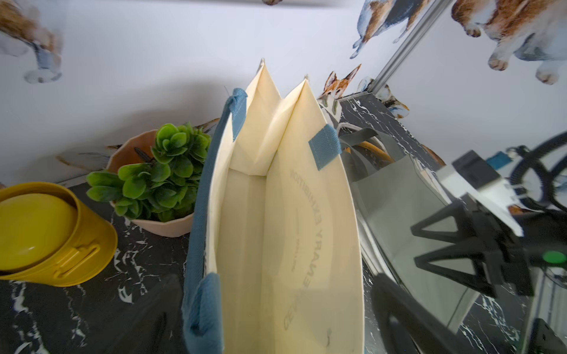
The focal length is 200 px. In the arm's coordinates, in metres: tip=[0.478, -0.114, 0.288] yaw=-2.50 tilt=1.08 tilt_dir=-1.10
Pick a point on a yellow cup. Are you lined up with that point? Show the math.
Yellow cup: pixel (45, 233)
Going straight down, the gripper lands at: (226, 304)
Error right in the image: about -0.196 m
Error up in the image: about 0.053 m
Image right, in the arm's axes = (cos(yaw), sin(yaw)) = (cos(-2.50), sin(-2.50)) = (-0.801, -0.598)
Image up, in the arm's axes = (-sin(yaw), cos(yaw)) = (0.598, -0.801)
Move = error right * image right + error up * image up = -0.196 * (-0.801, -0.598) + 0.053 * (0.598, -0.801) = (0.189, 0.075) m
Goal = tip + move = (0.478, -0.114) + (0.189, 0.075) = (0.667, -0.039) m
Distance to move = sqrt(0.189^2 + 0.075^2) = 0.203 m
Lined up (within 0.02 m)? 0.203 >= 0.02, so no
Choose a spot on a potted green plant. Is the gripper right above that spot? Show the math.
Potted green plant: pixel (159, 174)
Going straight down, the gripper lands at: (226, 304)
Error right in the image: about -0.100 m
Error up in the image: about 0.106 m
Image right, in the arm's axes = (cos(yaw), sin(yaw)) = (cos(-2.50), sin(-2.50)) = (-0.801, -0.598)
Image up, in the arm's axes = (-sin(yaw), cos(yaw)) = (0.598, -0.801)
Move = error right * image right + error up * image up = -0.100 * (-0.801, -0.598) + 0.106 * (0.598, -0.801) = (0.143, -0.025) m
Goal = tip + move = (0.478, -0.114) + (0.143, -0.025) = (0.621, -0.139) m
Distance to move = sqrt(0.143^2 + (-0.025)^2) = 0.145 m
Lined up (within 0.02 m)? 0.145 >= 0.02, so no
